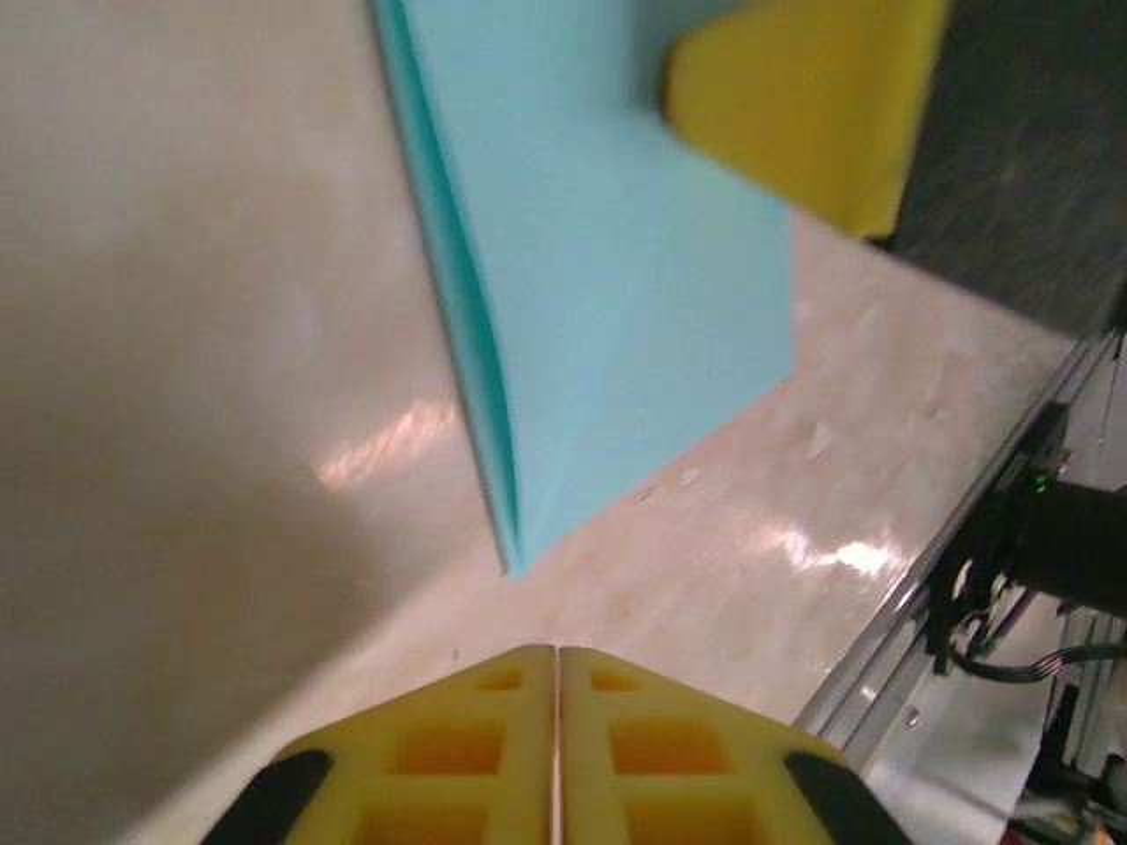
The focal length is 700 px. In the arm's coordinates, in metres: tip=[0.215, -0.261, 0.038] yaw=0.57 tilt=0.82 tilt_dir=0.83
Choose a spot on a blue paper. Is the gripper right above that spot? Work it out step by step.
Blue paper: pixel (611, 271)
Going straight down, the gripper lands at: (441, 611)
Error right in the picture: about 0.037 m
Error up in the picture: about 0.052 m
Picture right, in the arm's axes = (cos(yaw), sin(yaw)) = (cos(0.57), sin(0.57)) = (0.842, 0.540)
Picture up, in the arm's axes = (-sin(yaw), cos(yaw)) = (-0.540, 0.842)
Move = error right * picture right + error up * picture up = 0.037 * (0.842, 0.540) + 0.052 * (-0.540, 0.842) = (0.003, 0.064) m
Goal = tip + move = (0.215, -0.261) + (0.003, 0.064) = (0.218, -0.197) m
Length of the move = sqrt(0.003^2 + 0.064^2) = 0.064 m
Lined up (within 0.02 m)? 0.064 >= 0.02, so no
